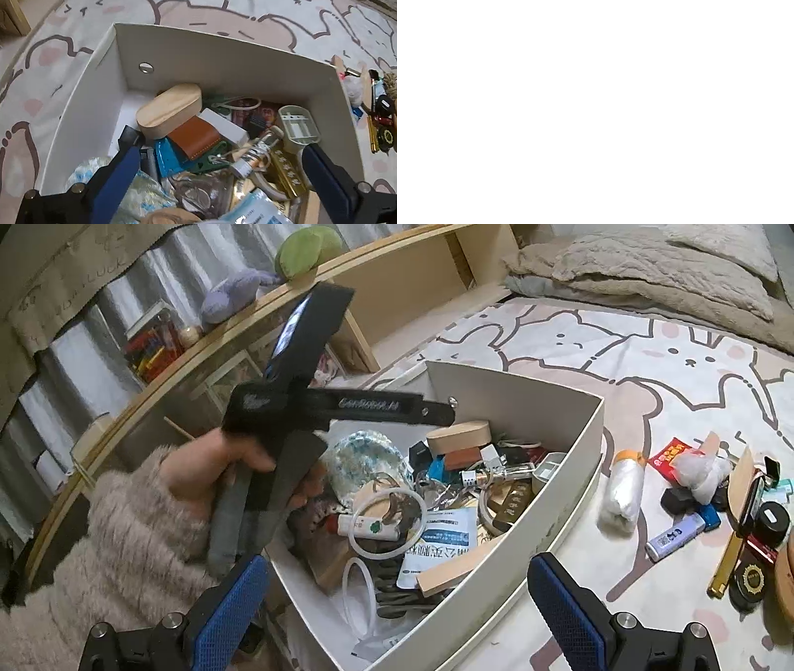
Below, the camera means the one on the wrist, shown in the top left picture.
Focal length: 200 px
Judging by the image, how wide do you think the oval wooden box at pixel column 169, row 107 is? Measure in centimetres. Roughly is fine.

5cm

Estimate the distance between the camera and the oval wooden box at pixel column 169, row 107. Measure in centimetres. Roughly is fine.

22cm

